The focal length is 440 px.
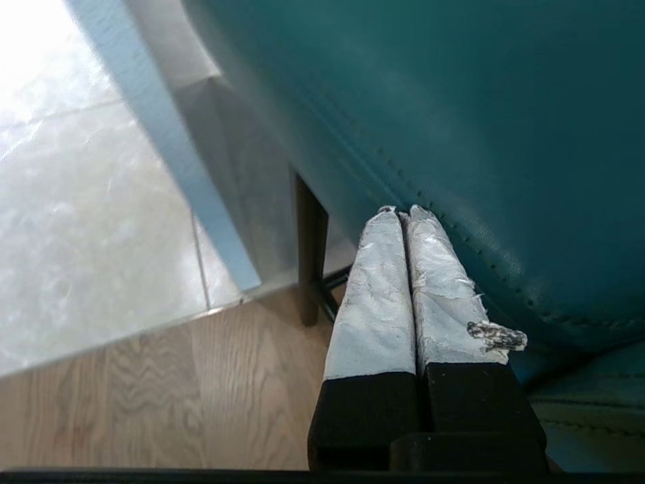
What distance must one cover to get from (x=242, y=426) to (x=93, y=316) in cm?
34.2

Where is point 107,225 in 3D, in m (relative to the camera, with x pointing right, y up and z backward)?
(-0.431, 0.033, -0.922)

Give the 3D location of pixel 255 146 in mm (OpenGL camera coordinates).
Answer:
(-146, 214, -1002)

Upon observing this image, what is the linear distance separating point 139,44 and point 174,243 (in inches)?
21.00

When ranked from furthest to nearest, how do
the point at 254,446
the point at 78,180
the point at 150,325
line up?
1. the point at 78,180
2. the point at 150,325
3. the point at 254,446

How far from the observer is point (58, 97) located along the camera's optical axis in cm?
114.8

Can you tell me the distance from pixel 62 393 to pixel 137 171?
47.5cm

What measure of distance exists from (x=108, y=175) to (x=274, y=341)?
1.787ft

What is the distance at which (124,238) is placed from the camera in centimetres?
90.0

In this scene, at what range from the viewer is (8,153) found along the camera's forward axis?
3.457 ft

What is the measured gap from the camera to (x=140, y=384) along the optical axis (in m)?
0.743

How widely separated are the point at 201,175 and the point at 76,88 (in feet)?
2.748

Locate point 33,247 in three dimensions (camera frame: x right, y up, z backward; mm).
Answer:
(-561, -12, -904)

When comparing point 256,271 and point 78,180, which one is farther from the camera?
point 78,180

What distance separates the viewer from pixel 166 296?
0.824 meters

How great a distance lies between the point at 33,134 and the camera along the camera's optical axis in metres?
1.082

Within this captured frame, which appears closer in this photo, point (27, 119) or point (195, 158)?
point (195, 158)

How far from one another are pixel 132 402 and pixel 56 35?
1095 mm

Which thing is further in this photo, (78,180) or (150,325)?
(78,180)

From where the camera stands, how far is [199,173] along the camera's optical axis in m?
0.543

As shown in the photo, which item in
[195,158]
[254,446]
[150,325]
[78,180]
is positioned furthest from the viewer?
[78,180]

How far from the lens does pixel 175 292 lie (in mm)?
827

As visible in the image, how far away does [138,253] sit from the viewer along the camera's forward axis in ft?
2.888
